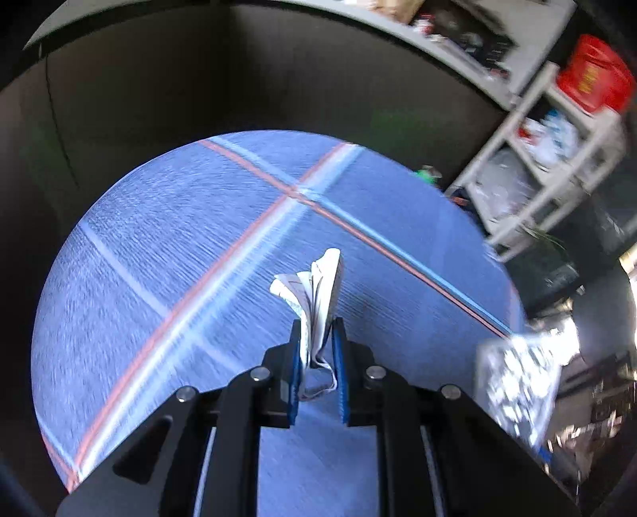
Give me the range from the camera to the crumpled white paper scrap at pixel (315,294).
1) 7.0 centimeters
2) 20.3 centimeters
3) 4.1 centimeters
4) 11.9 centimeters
4)
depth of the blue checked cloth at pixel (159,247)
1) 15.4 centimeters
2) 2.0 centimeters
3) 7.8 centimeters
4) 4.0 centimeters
1)
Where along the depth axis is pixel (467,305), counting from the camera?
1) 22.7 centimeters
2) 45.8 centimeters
1)
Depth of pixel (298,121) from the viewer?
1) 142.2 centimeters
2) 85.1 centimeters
2)
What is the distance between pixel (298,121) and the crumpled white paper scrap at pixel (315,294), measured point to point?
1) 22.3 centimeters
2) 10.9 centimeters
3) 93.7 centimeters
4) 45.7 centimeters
3)
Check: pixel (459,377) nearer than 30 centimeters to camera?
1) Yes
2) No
1)
